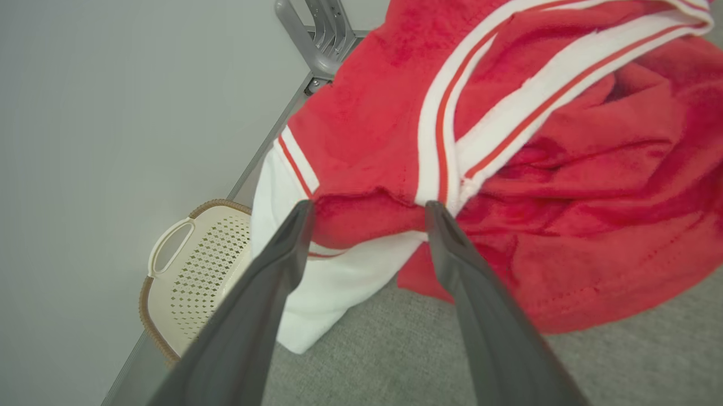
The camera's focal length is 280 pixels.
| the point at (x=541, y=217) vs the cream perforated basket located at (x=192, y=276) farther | cream perforated basket located at (x=192, y=276) |
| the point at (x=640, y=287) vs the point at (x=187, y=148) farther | point at (x=187, y=148) |
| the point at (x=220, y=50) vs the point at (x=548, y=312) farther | point at (x=220, y=50) |
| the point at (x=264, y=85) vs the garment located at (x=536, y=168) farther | point at (x=264, y=85) |
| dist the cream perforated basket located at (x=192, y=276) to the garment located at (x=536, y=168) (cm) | 60.3 |
